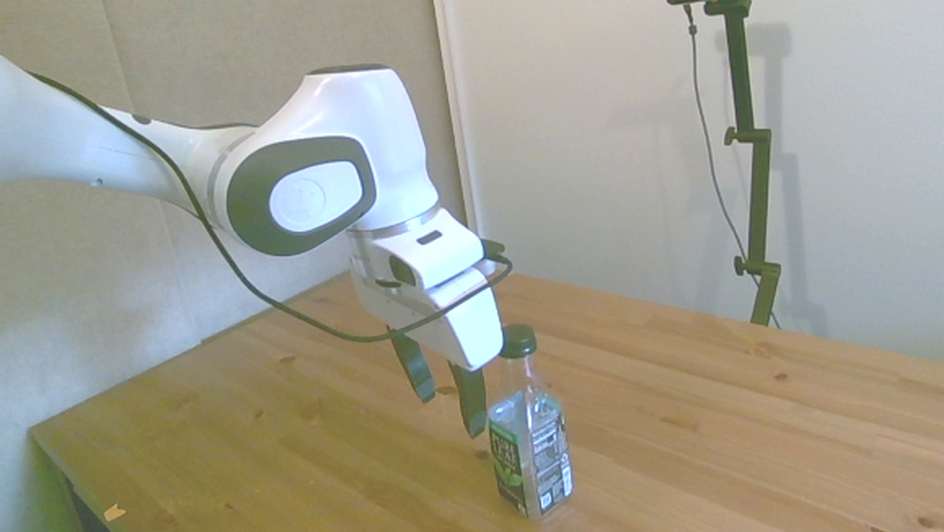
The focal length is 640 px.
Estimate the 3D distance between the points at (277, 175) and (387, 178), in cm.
9.3
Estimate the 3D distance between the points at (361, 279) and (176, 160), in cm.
20.6
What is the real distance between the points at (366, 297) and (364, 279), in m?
0.023
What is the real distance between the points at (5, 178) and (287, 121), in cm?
17.9
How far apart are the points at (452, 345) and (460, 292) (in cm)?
5.2
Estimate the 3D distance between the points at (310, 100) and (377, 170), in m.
0.073
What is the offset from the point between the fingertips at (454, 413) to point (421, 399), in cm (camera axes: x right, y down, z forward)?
-3.5, -0.6, 2.3
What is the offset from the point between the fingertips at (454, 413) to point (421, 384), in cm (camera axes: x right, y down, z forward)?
-3.5, -2.2, 2.2
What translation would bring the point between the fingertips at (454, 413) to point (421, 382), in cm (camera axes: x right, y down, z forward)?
-3.5, -2.4, 2.1
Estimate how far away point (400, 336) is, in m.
0.632
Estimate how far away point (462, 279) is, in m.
0.513
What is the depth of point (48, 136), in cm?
44.1
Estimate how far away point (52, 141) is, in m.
0.447
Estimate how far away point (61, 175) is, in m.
0.464
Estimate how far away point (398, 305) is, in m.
0.587
